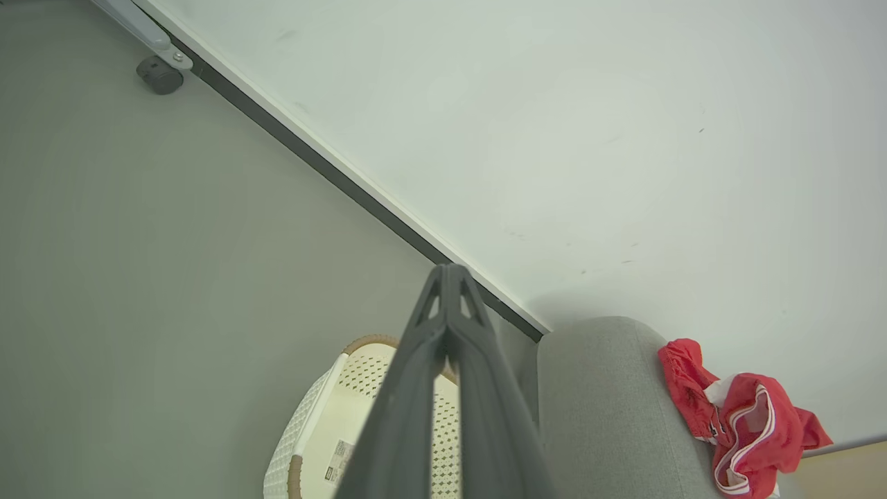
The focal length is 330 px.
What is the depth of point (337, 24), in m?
0.518
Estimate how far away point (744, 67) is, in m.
0.478
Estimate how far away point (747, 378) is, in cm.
47.3
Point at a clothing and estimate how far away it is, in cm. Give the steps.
Pixel: (740, 414)
Edge pixels: (694, 436), (778, 382)
Size in the image = sqrt((778 - 694)**2 + (436 - 382)**2) = 100 px
True size ~ 14.3 cm
Depth = focal length * true size / size in the image = 330 * 14.3 / 100 = 47.2 cm
